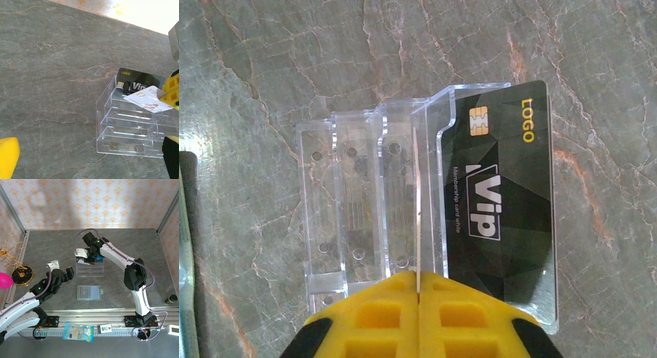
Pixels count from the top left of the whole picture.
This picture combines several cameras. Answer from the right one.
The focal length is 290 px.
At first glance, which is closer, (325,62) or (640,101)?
(325,62)

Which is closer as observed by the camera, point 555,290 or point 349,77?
point 555,290

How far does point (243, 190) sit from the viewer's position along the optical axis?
189 mm

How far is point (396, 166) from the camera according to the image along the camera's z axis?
19.7cm

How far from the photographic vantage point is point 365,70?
19.6 cm

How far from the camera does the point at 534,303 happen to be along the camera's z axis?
0.347 feet

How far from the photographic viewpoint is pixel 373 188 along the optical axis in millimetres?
198

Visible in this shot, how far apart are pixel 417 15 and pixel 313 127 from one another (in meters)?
0.105

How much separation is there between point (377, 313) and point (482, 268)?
0.061m

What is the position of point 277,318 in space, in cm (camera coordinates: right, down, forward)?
(-9.7, 9.6, 19.5)

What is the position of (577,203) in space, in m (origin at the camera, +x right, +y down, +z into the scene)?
(0.120, 0.021, 0.222)

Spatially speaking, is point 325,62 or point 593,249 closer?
point 325,62

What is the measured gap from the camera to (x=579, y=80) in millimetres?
218

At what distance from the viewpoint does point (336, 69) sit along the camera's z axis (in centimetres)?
19.4

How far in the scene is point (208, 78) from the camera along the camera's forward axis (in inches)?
7.21

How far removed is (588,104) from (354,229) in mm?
196

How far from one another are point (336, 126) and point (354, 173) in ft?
0.110
